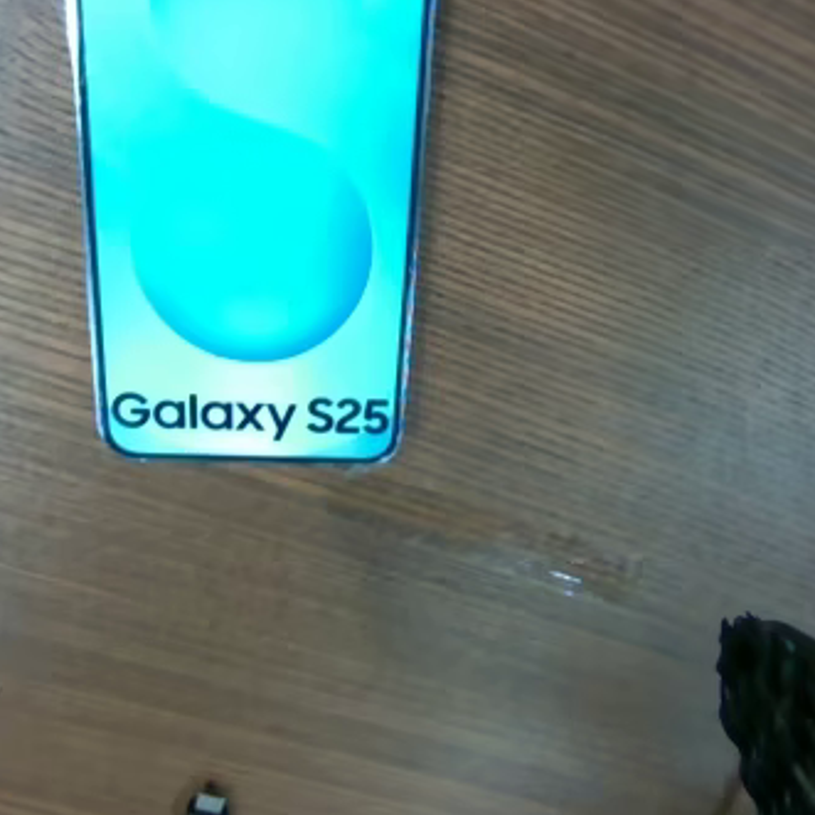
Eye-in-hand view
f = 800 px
Prompt: How far does the arm still need to advance before the fingertips are even with the phone @ x=249, y=33 (centimetres)? Just the number.
Response: 10.2

Prompt: What horizontal-and-vertical displacement aligns the gripper with the phone @ x=249, y=33 (centimetres)? Just the number. Positive means right and down.
Response: (-2.3, -6.4)

